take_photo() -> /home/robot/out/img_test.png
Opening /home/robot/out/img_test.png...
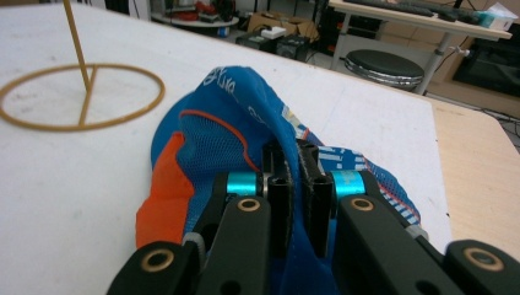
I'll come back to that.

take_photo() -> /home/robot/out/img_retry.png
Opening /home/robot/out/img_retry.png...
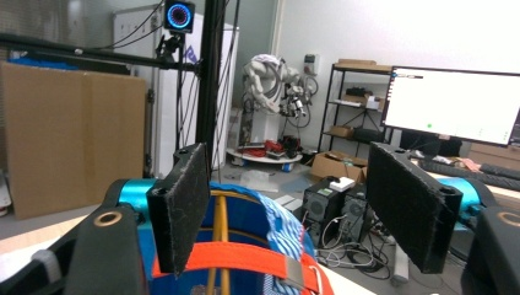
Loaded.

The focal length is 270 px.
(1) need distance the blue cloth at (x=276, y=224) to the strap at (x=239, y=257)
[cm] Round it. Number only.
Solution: 4
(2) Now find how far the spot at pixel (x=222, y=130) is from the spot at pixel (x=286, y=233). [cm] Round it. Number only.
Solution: 235
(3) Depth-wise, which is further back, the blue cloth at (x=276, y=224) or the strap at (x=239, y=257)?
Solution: blue cloth
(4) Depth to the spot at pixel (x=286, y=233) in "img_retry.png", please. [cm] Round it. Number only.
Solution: 18
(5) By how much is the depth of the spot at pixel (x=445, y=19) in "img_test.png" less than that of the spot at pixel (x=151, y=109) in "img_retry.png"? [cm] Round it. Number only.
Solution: 72
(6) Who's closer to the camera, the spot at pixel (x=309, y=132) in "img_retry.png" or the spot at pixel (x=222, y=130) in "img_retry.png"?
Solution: spot at pixel (x=222, y=130) in "img_retry.png"
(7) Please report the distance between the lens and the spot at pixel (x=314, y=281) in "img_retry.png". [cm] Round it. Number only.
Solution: 18
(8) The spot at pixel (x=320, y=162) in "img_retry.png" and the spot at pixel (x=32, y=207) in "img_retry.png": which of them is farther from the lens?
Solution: spot at pixel (x=320, y=162) in "img_retry.png"
